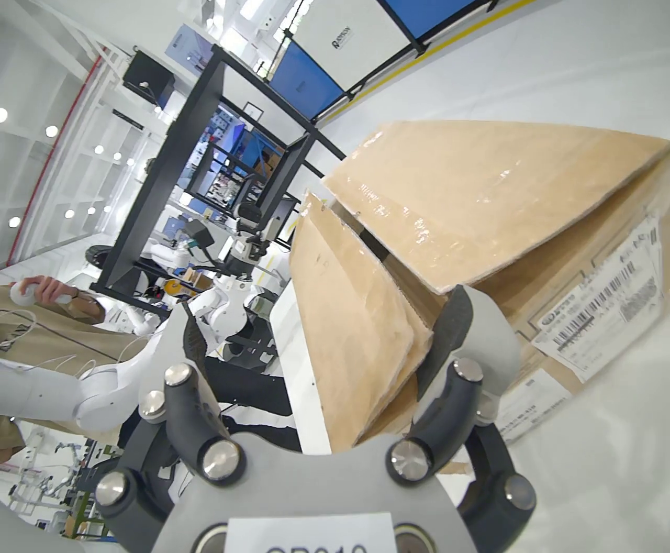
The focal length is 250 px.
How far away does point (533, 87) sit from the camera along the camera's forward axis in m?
1.13

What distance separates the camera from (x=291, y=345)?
0.61 m

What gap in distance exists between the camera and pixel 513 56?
133.1 cm

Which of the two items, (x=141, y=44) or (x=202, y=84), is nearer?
(x=202, y=84)

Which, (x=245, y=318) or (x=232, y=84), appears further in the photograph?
(x=232, y=84)

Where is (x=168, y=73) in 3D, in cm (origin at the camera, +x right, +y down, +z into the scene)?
(-174.3, -220.9, 265.8)

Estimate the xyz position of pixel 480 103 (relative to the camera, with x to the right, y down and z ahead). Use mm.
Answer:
(893, -972, 1385)

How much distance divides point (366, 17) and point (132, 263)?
9.048ft

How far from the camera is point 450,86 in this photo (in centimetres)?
169.4

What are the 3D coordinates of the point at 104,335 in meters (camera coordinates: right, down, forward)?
(-0.706, 0.202, 0.786)

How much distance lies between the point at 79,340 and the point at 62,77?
5440 mm

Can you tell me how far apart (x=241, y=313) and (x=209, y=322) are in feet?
0.21

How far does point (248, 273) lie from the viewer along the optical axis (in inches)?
20.66

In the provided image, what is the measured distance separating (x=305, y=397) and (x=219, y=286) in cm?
28.0

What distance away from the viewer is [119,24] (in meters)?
2.25

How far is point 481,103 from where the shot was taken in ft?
4.52

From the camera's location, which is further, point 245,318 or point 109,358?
point 109,358

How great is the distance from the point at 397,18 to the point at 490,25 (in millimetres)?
797

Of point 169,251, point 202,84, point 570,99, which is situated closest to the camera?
point 202,84

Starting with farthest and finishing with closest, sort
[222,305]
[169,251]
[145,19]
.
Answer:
[145,19], [169,251], [222,305]

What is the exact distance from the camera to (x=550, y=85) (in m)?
1.06

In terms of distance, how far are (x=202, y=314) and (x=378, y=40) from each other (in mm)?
2979

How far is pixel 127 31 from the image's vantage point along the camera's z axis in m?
2.29
